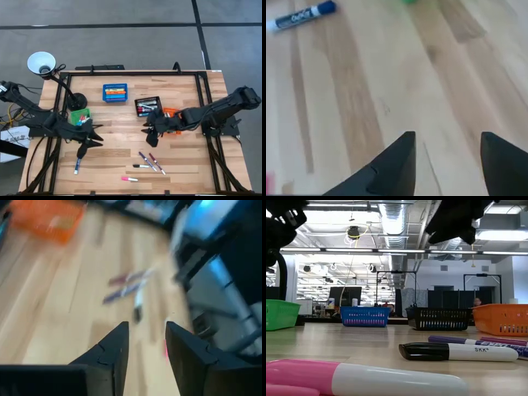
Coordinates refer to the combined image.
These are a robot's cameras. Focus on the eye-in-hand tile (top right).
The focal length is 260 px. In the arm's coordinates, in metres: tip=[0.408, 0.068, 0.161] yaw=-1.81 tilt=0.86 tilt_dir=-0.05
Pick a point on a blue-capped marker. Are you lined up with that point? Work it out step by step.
Blue-capped marker: at (302, 14)
Going straight down, the gripper lands at: (470, 193)
Gap right in the picture ≈ -0.246 m
Gap up in the picture ≈ 0.274 m
Picture right, in the arm's axes = (cos(yaw), sin(yaw)) = (cos(-1.81), sin(-1.81)) = (-0.237, -0.972)
Picture up, in the arm's axes = (-sin(yaw), cos(yaw)) = (0.972, -0.237)
Move = gap right × picture right + gap up × picture up = -0.246 × (-0.237, -0.972) + 0.274 × (0.972, -0.237) = (0.325, 0.174) m
New position = tip + move = (0.408, 0.068) + (0.325, 0.174) = (0.733, 0.242) m
Length of the move = √(0.325² + 0.174²) = 0.369 m
Lined up (within 0.02 m)? 0.369 ≥ 0.02, so no
